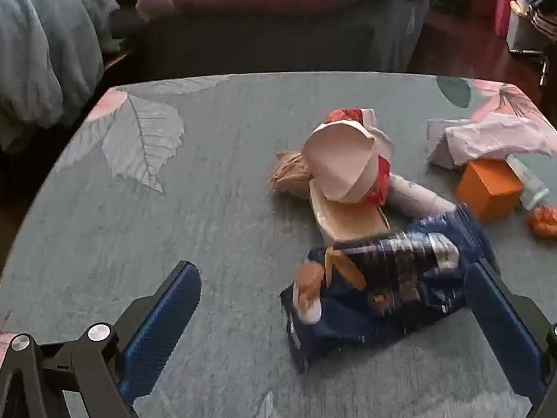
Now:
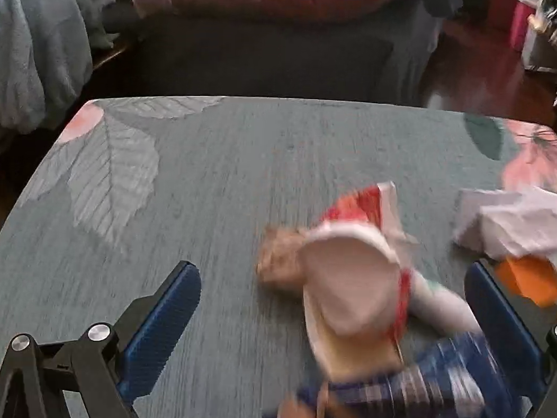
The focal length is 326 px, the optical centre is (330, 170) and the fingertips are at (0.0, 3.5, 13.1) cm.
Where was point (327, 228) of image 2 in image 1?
[322, 126]
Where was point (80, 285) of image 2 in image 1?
[122, 217]
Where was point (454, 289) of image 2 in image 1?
[429, 189]
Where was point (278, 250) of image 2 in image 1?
[288, 163]
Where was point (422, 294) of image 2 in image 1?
[402, 187]
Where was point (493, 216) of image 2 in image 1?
[454, 132]
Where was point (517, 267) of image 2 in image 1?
[477, 166]
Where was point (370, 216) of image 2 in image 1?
[355, 119]
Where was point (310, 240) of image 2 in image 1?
[310, 137]
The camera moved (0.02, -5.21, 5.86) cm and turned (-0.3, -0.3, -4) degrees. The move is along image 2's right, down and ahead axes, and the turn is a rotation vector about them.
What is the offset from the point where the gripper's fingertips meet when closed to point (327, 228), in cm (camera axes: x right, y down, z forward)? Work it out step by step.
In image 1: (322, 126)
Lens distortion: small
Corrected for the turn = (322, 126) rotated by (0.3, 0.3, 4) degrees = (327, 124)
Disparity in y = 124 - 228 = -104 px
Pixels from centre = 124 - 170 = -46 px
Depth = (focal length × move down - pixels from centre × move ahead) / disparity = (326 × (-5.21) - (-46) × 5.86) / (-104) = (-1698.46 - (-269.56)) / (-104) = -1428.9 / (-104) = 13.7 cm
Right of the camera = (x - centre x) × depth / focal length = (327 - 330) × 13.7 / 326 = -0.1 cm
Down from the camera = (y - centre y) × depth / focal length = (228 - 170) × 13.7 / 326 = 2.4 cm
From the fingertips = (right, down, depth) - fingertips = (-0.1, 2.4, 13.7) - (0.0, 3.5, 13.1) = (-0.1, -1.1, 0.6) cm
Between the fingers? maybe
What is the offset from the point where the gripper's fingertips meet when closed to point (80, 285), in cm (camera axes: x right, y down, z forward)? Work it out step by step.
In image 1: (122, 217)
Lens distortion: too large to triangulate
Depth by eye ≈ 15.9 cm
Right of the camera ≈ -16.6 cm
Down from the camera ≈ 7.7 cm
From the fingertips = (right, down, depth) - fingertips = (-16.6, 7.7, 15.9) - (0.0, 3.5, 13.1) = (-16.6, 4.2, 2.8) cm
Between the fingers? no
